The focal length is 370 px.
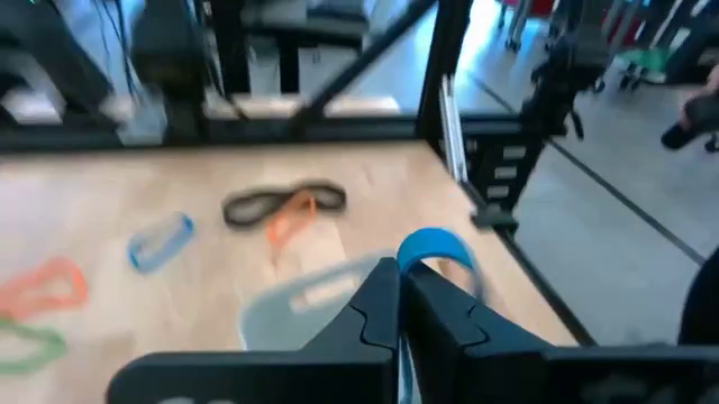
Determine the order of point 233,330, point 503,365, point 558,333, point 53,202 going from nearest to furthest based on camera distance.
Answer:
point 503,365
point 233,330
point 558,333
point 53,202

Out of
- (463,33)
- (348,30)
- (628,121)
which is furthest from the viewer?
(628,121)

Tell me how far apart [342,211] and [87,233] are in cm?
26.3

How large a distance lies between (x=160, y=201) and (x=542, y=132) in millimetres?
607

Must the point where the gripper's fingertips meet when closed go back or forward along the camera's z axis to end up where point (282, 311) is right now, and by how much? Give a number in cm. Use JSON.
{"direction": "forward", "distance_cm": 13.9}

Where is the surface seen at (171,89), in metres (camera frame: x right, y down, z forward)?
(-0.243, -0.148, 0.459)

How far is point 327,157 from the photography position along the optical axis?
521 millimetres

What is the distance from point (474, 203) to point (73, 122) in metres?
0.553

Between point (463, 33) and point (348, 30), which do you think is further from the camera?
point (348, 30)

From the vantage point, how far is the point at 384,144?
1.875ft

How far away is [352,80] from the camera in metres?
0.516

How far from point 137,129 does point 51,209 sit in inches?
6.01

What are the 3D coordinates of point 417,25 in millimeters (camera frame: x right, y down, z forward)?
(75, -246, 493)

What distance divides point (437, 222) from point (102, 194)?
1.268ft

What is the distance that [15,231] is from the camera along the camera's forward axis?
1.160 ft

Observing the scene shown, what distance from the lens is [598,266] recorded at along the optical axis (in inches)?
62.11

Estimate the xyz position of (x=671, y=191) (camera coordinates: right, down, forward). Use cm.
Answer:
(184.2, -8.6, 214.7)

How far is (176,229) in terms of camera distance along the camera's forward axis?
0.380m

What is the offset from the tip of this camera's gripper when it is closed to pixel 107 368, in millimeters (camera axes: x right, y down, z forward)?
(-197, 100, 154)

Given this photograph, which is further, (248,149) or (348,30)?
(348,30)

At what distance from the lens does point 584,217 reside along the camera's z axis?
1859 millimetres

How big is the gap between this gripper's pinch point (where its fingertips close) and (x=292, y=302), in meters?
0.174

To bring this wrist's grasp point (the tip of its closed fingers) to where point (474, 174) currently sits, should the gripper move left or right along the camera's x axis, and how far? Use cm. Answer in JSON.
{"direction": "right", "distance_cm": 19.2}

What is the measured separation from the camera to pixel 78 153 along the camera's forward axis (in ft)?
1.521

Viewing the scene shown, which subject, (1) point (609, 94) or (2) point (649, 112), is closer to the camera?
(2) point (649, 112)

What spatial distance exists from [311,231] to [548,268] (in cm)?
144.3

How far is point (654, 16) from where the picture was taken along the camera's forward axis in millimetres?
3144
